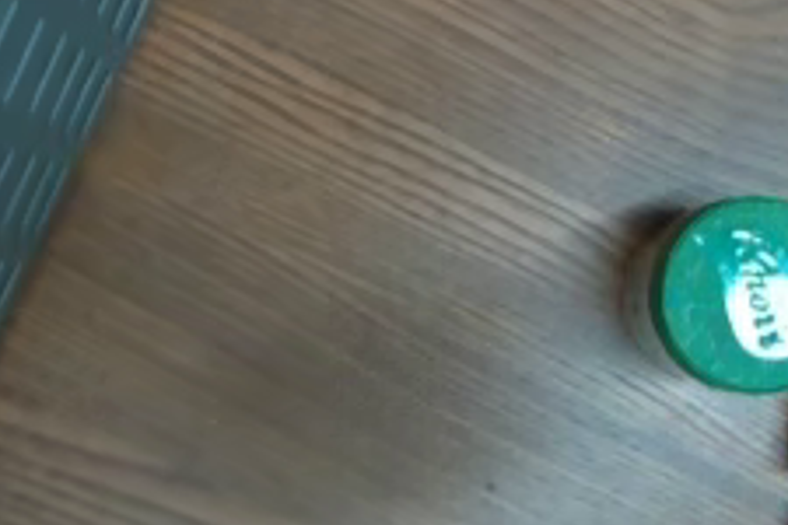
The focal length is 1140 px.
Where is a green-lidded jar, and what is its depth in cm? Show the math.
Pixel: (744, 285)
Edges: (740, 197), (740, 390)
Apparent size = 390 - 197 = 193 px
Actual size ≈ 6.3 cm
Distance from the camera = focal length · actual size / apparent size = 1140 · 6.3 / 193 = 37.2 cm
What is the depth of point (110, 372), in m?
0.44
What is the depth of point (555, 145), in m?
0.45
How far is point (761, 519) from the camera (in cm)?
45.6
